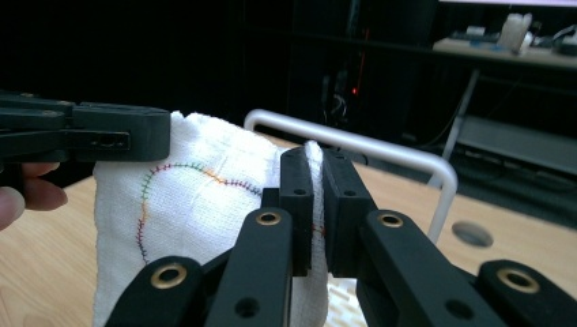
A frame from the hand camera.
Prompt: what is distance of the spot at pixel x=351, y=131 to the camera
(in cm) Roughly is fine. Number only.
Response: 209

Prompt: Distance from camera to the spot at pixel x=521, y=188 minus distance to the spot at pixel x=305, y=200: what is it (cm)? Roughly is fine. Number only.
Response: 153

Prompt: Estimate the distance from the camera to the spot at pixel x=350, y=230. (in cm) Roughly is fine. Number only.
Response: 8

Prompt: Which is further off, the spot at pixel x=252, y=151 or the spot at pixel x=502, y=192?
Response: spot at pixel x=502, y=192

